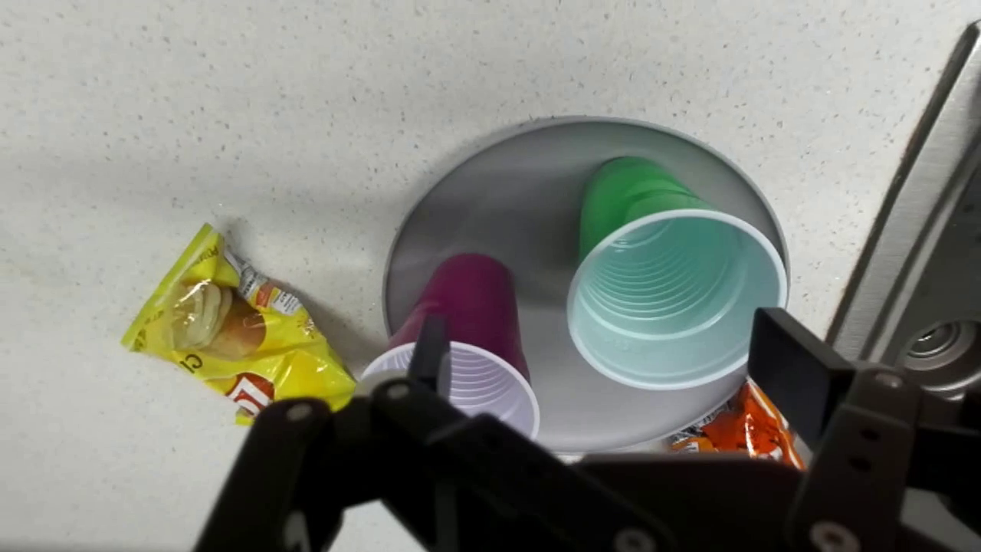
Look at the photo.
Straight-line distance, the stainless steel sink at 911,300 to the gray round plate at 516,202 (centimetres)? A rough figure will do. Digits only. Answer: 28
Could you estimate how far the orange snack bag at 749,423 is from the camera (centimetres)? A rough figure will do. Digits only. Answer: 39
